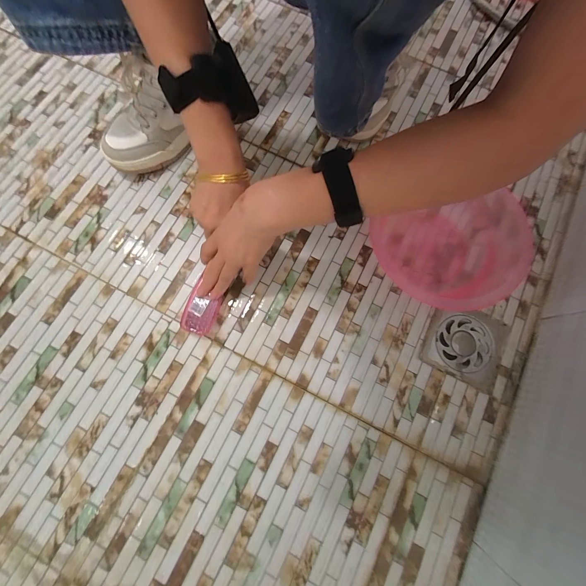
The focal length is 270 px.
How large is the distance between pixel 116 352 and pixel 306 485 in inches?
11.82

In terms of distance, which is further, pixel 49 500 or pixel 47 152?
pixel 47 152

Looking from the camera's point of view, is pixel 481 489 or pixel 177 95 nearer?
pixel 177 95

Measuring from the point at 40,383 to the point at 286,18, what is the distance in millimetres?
734

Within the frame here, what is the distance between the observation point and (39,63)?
0.48 meters

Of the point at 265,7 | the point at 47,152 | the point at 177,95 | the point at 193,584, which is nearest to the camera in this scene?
the point at 177,95

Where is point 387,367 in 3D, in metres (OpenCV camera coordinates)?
(0.127, 0.100, 0.371)

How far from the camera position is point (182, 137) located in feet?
1.38

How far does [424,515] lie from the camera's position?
33.1 centimetres

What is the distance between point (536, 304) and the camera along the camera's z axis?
0.40 metres

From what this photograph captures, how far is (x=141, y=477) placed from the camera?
334 mm

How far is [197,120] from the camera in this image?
274 mm

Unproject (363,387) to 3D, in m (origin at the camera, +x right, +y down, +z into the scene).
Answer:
(0.094, 0.126, 0.364)

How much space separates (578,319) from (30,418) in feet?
2.27

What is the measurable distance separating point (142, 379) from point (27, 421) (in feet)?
0.47

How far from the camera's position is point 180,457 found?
34.0cm

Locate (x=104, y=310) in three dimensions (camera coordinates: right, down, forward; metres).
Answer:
(-0.263, 0.025, 0.382)

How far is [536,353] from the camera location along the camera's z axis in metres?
0.37

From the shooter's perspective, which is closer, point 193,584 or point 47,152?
point 193,584

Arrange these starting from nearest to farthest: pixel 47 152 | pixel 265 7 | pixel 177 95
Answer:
pixel 177 95 → pixel 47 152 → pixel 265 7

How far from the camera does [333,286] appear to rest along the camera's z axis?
0.40m

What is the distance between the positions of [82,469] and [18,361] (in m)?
0.17

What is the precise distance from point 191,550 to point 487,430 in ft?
1.28
